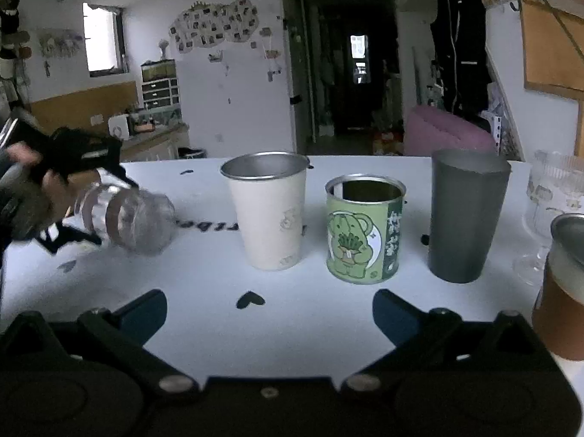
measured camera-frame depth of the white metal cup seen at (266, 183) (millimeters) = 254
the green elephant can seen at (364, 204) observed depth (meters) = 0.241
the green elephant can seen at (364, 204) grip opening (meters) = 0.063
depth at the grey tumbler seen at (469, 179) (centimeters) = 20.7
